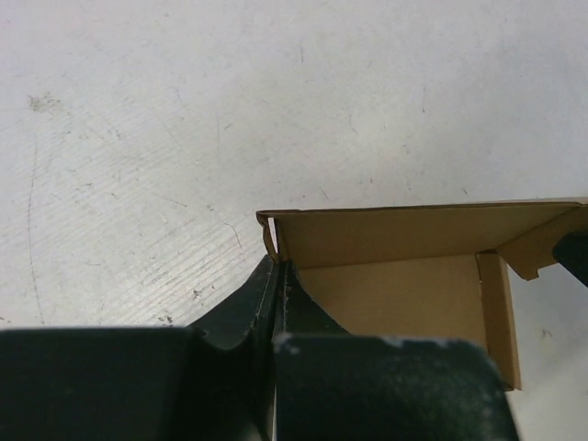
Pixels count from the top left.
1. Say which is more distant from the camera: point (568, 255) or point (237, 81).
Point (237, 81).
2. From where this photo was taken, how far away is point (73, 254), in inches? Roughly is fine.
9 in.
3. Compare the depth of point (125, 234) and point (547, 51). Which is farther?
Point (547, 51).
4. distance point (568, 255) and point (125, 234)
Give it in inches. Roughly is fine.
10 in.
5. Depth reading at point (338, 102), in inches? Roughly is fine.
11 in.
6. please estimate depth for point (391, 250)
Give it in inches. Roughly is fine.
8 in.
